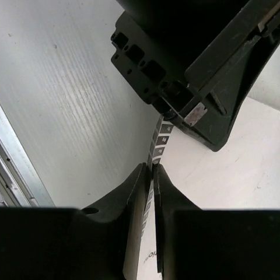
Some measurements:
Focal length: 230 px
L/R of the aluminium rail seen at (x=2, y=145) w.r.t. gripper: Left
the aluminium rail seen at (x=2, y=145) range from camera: 228 mm
